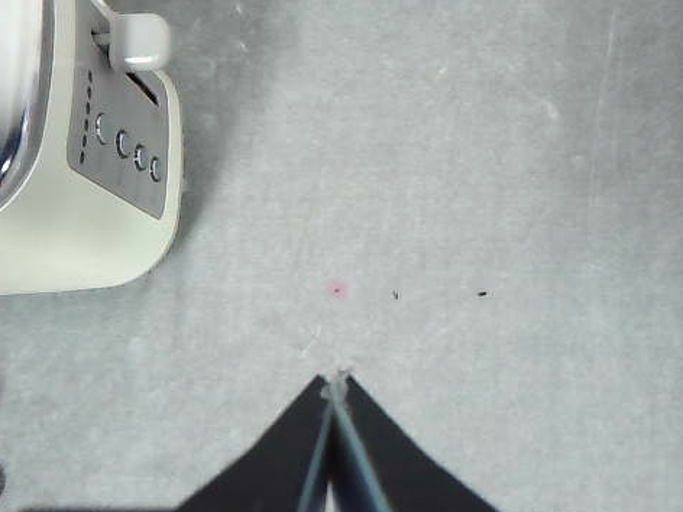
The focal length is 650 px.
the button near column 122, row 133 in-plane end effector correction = left 108 mm, up 15 mm
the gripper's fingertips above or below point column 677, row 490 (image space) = above
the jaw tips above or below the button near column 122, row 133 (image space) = below
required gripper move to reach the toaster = left 122 mm, up 30 mm, forward 140 mm
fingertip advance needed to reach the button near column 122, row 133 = 207 mm
